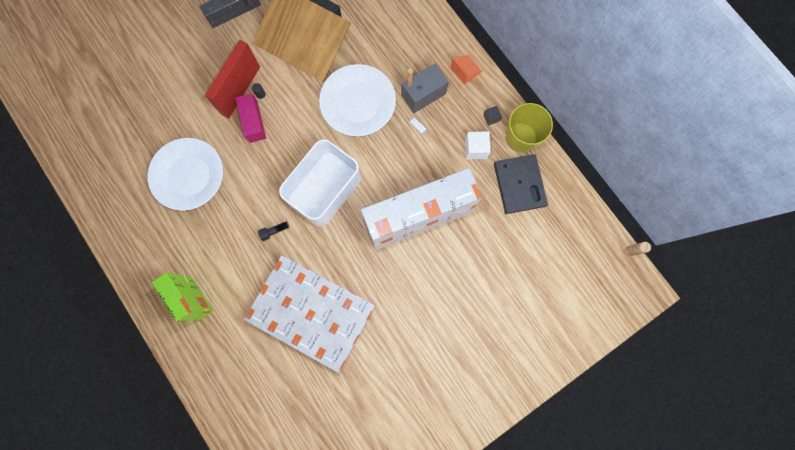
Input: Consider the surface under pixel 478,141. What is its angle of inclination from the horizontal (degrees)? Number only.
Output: 0
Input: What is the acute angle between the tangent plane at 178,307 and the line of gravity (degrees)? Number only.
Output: 90
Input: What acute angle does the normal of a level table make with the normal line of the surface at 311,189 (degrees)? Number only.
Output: 0
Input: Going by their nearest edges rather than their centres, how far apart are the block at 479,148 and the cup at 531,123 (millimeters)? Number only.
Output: 35
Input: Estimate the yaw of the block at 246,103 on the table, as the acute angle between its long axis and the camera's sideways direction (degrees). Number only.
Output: 75
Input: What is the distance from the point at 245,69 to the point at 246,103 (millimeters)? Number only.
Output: 69
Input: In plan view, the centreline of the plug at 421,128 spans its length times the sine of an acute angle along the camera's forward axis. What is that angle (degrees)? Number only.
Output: 46
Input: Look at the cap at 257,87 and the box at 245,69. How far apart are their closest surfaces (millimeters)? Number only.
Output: 21
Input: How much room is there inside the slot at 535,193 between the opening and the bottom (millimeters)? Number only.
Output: 19
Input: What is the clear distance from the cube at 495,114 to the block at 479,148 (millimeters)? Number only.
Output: 29
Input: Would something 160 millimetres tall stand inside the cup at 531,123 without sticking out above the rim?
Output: no
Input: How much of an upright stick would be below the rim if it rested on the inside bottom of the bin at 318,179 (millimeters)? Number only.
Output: 75
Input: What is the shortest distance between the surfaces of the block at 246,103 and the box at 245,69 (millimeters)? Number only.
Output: 8
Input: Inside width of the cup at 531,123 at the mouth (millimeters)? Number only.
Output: 81
